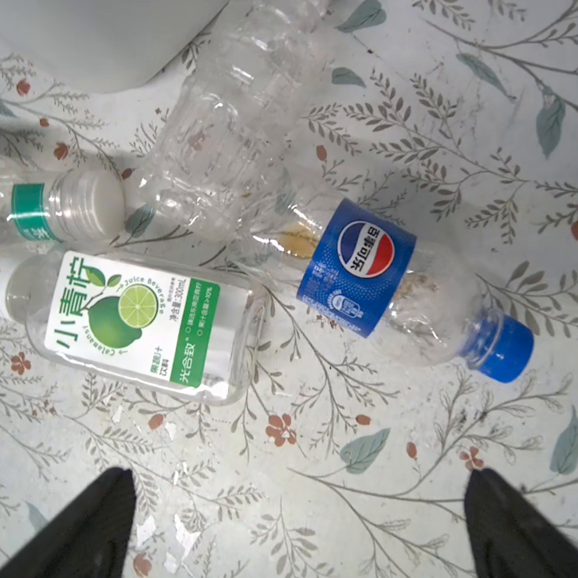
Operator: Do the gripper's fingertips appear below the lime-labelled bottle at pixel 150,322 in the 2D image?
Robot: Yes.
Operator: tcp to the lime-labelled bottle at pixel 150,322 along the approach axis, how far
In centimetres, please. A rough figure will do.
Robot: Approx. 12 cm.
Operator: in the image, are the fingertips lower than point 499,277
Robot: Yes.
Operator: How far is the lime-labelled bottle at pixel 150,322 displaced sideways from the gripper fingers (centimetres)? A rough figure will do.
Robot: Left 8 cm.
